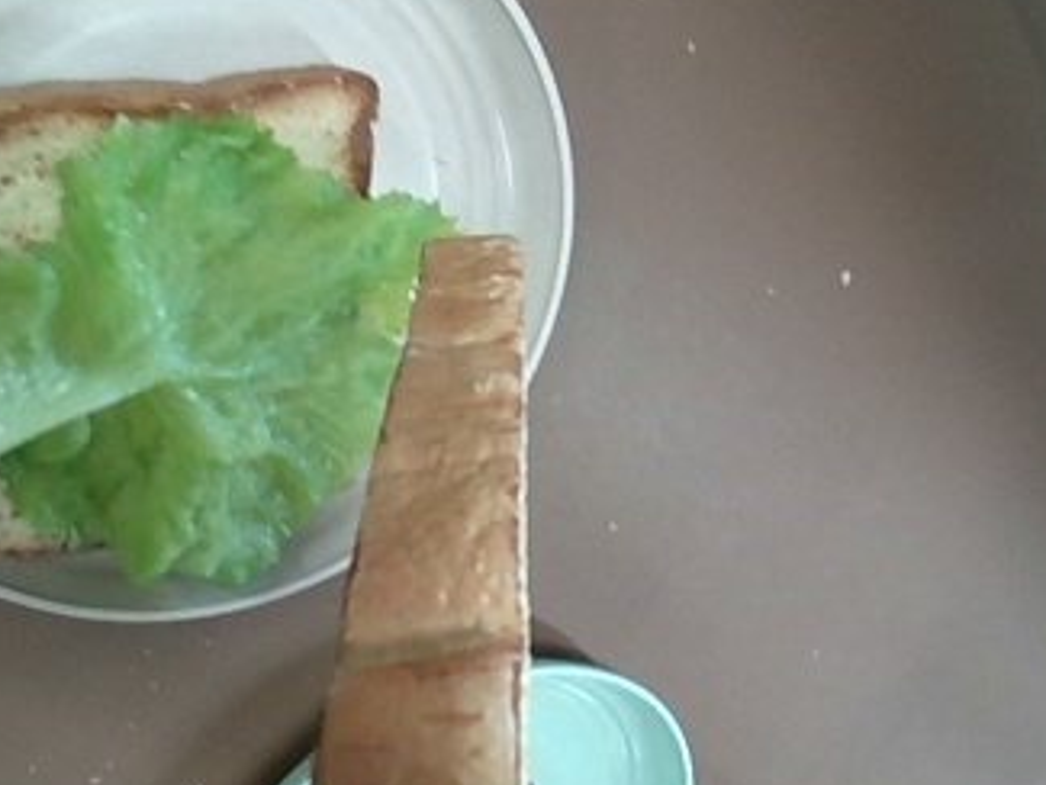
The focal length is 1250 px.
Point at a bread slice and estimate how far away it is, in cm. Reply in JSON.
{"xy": [429, 722], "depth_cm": 11.2}
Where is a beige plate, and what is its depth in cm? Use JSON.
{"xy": [448, 17], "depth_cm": 32.4}
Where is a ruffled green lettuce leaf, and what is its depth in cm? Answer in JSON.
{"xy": [114, 368], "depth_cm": 26.2}
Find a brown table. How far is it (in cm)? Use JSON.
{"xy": [841, 400], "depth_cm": 49.5}
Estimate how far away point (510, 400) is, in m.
0.152
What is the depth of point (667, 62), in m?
0.386
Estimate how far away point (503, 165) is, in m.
0.351
